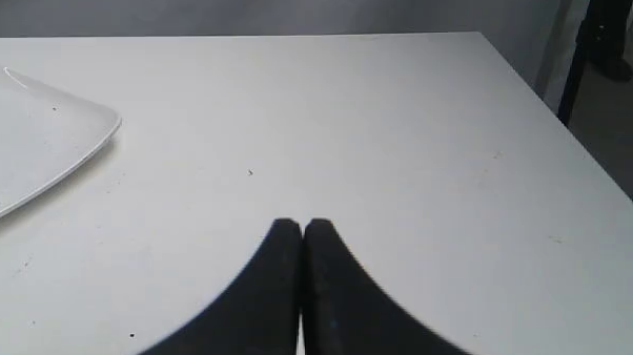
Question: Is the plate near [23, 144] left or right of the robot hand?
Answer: left

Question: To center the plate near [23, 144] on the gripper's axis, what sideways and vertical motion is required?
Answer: left: 9.1in; down: 3.4in

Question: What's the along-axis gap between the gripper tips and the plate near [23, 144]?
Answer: 12.5in

